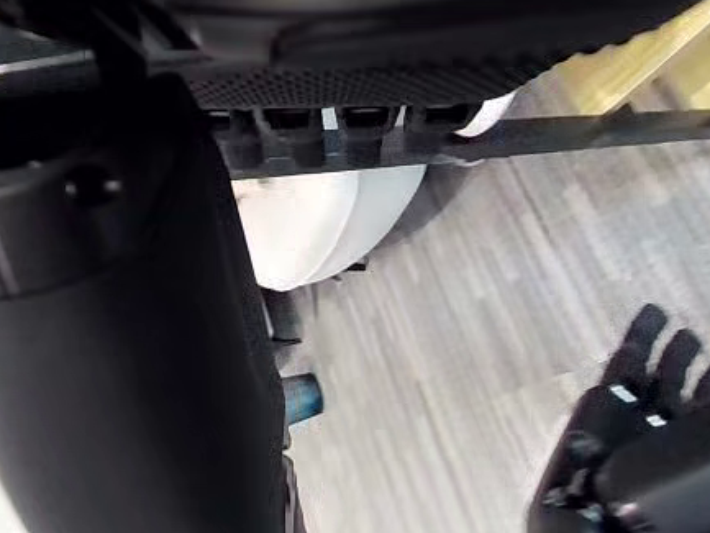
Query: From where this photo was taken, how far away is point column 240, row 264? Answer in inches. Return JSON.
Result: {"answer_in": 2.9}
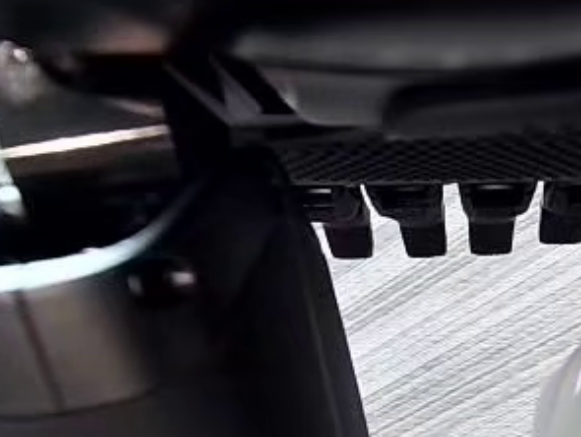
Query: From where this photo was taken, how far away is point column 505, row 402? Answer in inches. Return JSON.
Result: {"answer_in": 21.8}
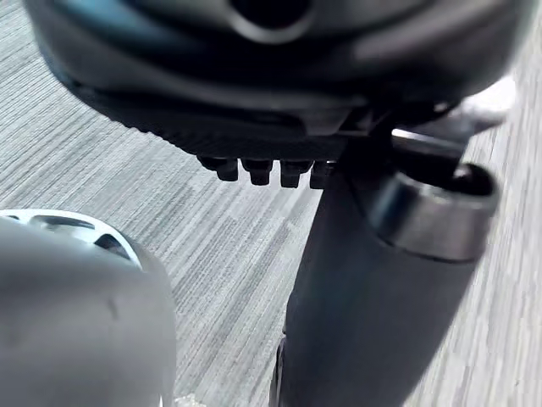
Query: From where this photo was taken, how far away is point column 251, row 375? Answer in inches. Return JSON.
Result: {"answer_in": 21.3}
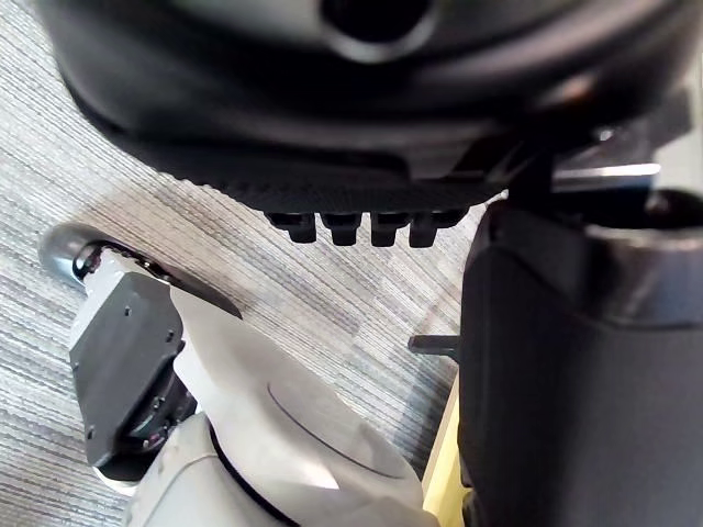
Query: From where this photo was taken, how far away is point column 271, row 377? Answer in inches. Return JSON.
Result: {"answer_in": 4.4}
